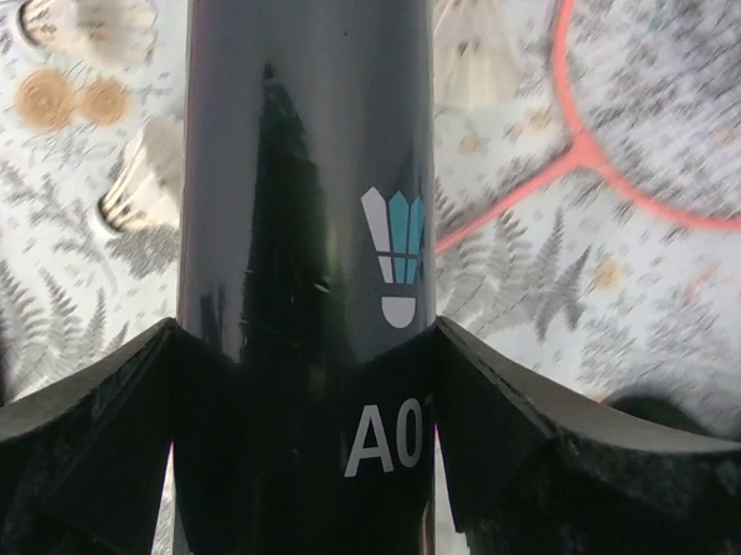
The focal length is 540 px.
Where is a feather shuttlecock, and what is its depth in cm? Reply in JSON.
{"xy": [139, 201], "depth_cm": 31.5}
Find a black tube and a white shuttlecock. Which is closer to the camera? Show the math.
Black tube: pixel (304, 458), depth ≈ 10.8 cm
White shuttlecock: pixel (88, 18), depth ≈ 30.7 cm
Depths: 10.8 < 30.7
Closer: black tube
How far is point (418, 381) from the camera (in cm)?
12.1
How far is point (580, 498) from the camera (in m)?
0.062
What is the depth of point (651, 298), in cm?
30.5
